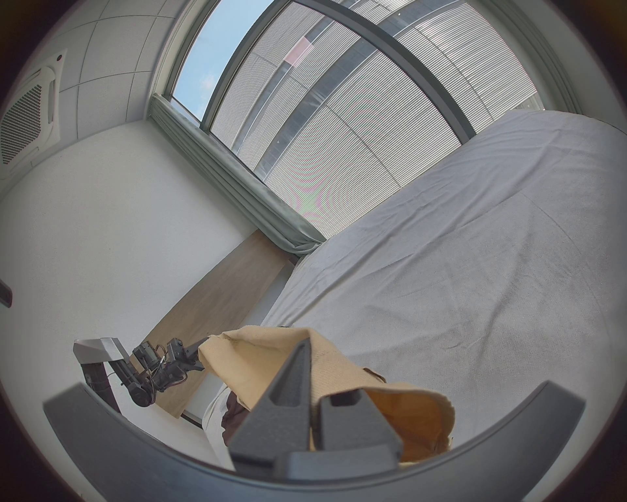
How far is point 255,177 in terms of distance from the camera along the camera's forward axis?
4.563 ft

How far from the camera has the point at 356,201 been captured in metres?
1.25

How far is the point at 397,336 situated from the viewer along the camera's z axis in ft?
1.02

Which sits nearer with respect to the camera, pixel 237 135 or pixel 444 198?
pixel 444 198

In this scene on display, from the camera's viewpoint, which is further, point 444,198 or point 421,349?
point 444,198

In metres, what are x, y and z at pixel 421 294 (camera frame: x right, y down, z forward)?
(0.246, 0.098, 0.340)

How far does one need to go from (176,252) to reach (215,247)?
0.29 metres

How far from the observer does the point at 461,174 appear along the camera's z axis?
0.51m

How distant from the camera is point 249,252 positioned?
1317 millimetres

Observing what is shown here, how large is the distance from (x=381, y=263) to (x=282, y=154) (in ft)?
3.75

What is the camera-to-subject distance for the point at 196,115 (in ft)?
4.08

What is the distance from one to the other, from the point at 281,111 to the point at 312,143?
35.5 cm

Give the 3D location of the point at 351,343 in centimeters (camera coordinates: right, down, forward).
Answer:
(9.7, 23.5, 39.6)

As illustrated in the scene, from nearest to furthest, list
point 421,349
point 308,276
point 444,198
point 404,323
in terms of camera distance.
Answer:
point 421,349 → point 404,323 → point 444,198 → point 308,276

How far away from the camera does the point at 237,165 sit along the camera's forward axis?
4.104 feet

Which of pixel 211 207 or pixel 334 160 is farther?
pixel 211 207

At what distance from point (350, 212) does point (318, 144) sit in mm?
568

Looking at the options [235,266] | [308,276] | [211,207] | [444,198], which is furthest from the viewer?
[211,207]

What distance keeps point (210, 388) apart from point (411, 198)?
58.14 inches

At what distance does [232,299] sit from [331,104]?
4.839ft

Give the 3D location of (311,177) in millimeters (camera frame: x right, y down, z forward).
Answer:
(-20, -570, 1256)

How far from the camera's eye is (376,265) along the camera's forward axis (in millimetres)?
571

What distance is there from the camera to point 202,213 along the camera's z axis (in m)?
1.25
